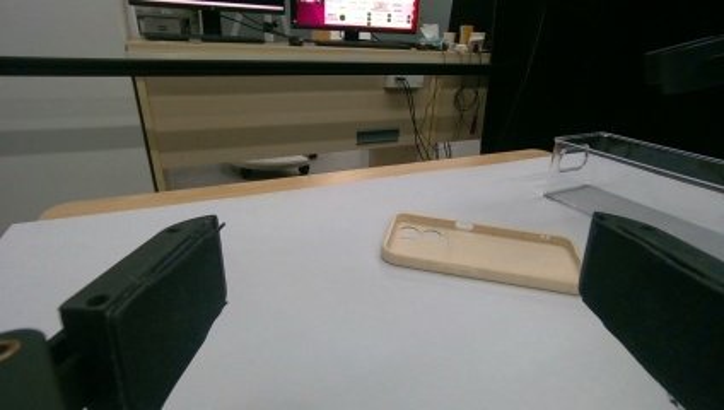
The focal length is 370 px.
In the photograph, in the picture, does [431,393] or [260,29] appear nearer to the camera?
[431,393]

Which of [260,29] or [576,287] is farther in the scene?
[260,29]

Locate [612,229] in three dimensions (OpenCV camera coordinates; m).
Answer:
(0.055, 0.005, 0.081)

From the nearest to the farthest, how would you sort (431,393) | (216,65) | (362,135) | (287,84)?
1. (431,393)
2. (216,65)
3. (287,84)
4. (362,135)

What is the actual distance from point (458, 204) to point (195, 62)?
85.1 cm

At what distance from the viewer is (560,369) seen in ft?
0.71

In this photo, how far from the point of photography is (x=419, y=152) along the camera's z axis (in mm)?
1778

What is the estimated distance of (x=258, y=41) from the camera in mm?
1483

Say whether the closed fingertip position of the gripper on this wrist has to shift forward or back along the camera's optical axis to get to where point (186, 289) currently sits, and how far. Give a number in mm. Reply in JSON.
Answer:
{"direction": "back", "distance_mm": 39}

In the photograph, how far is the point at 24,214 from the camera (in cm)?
118.5

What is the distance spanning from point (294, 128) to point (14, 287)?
1.28m

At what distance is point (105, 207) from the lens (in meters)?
0.43

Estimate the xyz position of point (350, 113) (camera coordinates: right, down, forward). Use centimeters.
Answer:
(-4.9, -38.6, 156.3)

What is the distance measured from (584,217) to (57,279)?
49.7 cm

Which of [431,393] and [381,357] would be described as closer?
[431,393]

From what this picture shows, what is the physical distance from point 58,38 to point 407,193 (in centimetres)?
117.6

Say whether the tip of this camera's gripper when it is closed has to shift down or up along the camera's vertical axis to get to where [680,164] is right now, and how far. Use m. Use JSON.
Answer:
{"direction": "up", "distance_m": 0.051}

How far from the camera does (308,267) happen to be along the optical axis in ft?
0.99

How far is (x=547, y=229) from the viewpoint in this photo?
0.38m

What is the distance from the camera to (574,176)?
42.7 centimetres

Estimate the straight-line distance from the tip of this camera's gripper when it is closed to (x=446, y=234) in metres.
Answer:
0.26

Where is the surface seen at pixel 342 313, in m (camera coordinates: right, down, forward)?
(-0.014, 0.074, 0.253)

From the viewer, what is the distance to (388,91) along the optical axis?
5.195 feet

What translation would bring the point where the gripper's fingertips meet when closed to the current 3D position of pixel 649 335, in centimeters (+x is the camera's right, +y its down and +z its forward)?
(4.6, 1.8, -4.2)

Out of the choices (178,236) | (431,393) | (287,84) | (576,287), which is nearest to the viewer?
(178,236)

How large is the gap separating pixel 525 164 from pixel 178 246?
23.31 inches

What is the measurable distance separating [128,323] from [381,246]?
0.940 feet
